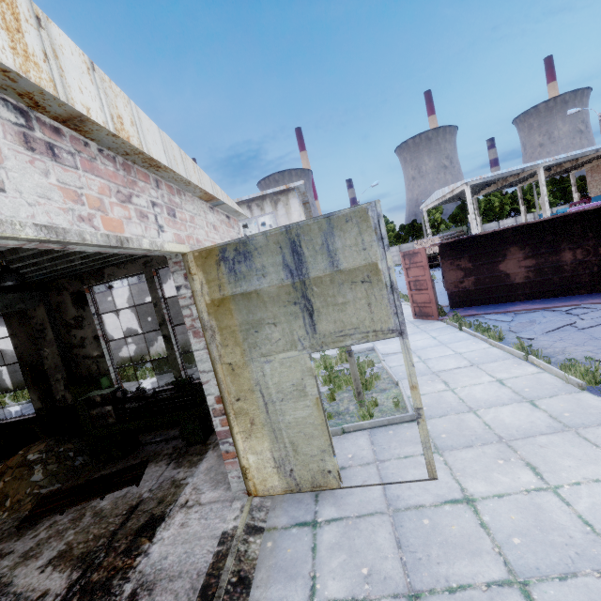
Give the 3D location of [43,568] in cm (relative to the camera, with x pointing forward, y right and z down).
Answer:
(426, -364, 380)

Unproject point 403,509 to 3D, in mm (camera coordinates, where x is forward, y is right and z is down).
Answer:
(3932, 1345, 2734)

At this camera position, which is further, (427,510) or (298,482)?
(298,482)

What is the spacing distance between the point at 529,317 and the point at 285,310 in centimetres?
996

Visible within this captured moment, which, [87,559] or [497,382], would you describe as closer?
[87,559]

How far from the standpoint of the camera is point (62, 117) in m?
2.47

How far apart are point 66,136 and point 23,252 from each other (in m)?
3.14

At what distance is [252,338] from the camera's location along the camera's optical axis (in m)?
4.29

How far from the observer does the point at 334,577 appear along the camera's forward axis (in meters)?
3.28

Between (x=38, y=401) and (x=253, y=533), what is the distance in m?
8.08

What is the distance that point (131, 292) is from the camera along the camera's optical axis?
18438 millimetres

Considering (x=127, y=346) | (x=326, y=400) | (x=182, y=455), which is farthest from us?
(x=127, y=346)

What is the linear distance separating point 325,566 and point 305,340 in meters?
2.60

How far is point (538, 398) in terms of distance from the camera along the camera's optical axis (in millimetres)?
5594

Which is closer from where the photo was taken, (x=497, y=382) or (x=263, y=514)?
(x=263, y=514)

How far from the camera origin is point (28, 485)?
6316 mm

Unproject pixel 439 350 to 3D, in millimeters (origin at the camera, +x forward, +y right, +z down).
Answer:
(9156, 4220, 1531)

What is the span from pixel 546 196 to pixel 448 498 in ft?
120

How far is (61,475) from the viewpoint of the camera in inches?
260

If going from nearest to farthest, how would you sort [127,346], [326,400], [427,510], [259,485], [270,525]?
1. [427,510]
2. [270,525]
3. [259,485]
4. [326,400]
5. [127,346]

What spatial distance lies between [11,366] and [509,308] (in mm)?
28399

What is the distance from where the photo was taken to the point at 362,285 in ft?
12.9

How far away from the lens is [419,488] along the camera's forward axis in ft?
13.8
